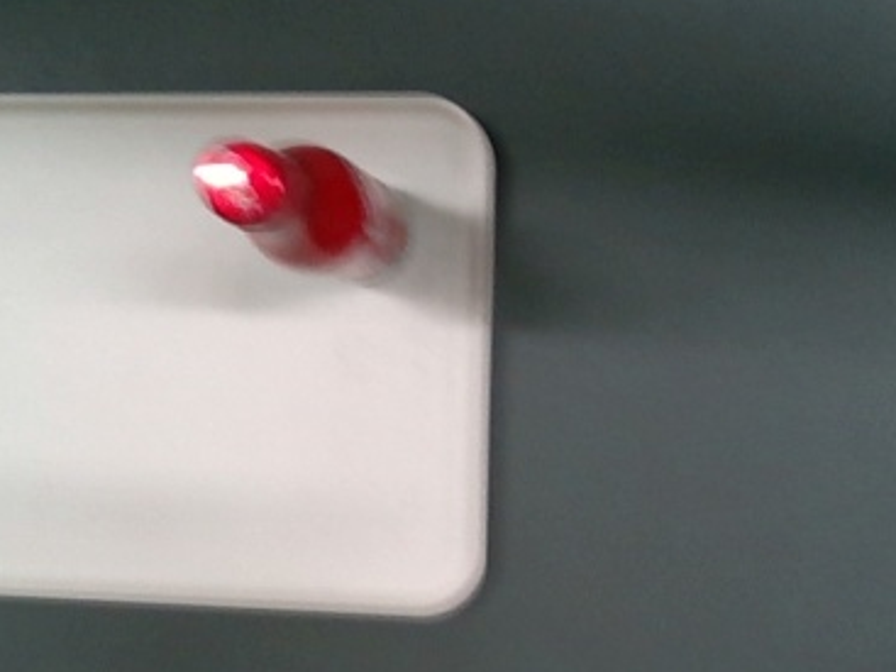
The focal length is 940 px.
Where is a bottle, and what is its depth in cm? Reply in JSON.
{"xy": [303, 204], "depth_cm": 33.3}
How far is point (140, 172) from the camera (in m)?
0.495
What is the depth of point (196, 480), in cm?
51.3
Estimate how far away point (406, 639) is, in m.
0.520
